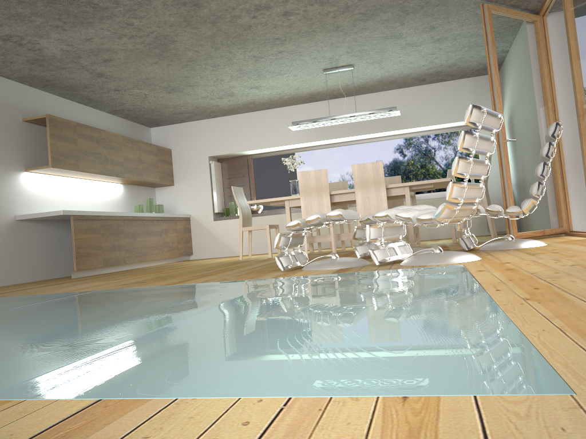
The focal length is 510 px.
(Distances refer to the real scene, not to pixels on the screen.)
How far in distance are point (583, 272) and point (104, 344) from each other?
1947 mm

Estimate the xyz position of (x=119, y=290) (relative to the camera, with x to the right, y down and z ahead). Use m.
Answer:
(-1.22, 0.61, 3.58)

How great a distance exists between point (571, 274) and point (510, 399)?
1.63 m

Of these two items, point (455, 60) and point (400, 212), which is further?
point (455, 60)

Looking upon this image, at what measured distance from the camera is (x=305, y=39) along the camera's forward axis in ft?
18.7

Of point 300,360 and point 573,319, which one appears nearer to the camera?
point 300,360

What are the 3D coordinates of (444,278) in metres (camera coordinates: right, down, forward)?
(0.73, 0.36, 2.46)

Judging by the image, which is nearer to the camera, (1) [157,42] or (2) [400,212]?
(2) [400,212]

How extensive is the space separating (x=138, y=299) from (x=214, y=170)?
6248 mm

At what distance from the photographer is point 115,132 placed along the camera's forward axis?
8.16 m

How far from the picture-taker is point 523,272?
2.40 meters

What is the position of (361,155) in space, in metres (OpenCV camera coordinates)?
(1.18, -0.84, 8.68)

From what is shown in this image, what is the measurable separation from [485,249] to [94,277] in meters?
4.19

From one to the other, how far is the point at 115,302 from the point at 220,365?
5.99 feet

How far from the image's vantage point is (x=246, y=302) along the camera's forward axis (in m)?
2.23

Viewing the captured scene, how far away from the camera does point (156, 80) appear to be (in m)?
6.65

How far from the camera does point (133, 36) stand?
5.19 meters

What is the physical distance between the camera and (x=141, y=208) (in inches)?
311

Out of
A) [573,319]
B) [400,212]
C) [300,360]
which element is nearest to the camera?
[300,360]

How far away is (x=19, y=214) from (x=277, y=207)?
13.8 feet

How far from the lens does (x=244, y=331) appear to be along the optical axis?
152 cm

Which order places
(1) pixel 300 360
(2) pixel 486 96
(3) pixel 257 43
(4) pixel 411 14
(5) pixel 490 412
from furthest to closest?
1. (2) pixel 486 96
2. (3) pixel 257 43
3. (4) pixel 411 14
4. (1) pixel 300 360
5. (5) pixel 490 412

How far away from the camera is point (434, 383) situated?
874 millimetres
